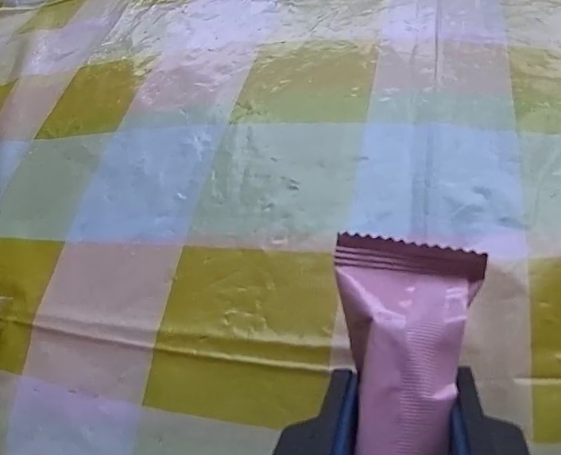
* **depth gap the spot at x=91, y=265 vs the spot at x=162, y=400:** 36 mm
* **the spot at x=194, y=291 z distance from camera:** 156 mm
* **measured depth of the spot at x=64, y=171:** 209 mm
* **the spot at x=162, y=400 to the spot at x=64, y=171 dist:** 121 mm
* **the spot at x=211, y=204 depth (from camera):** 174 mm
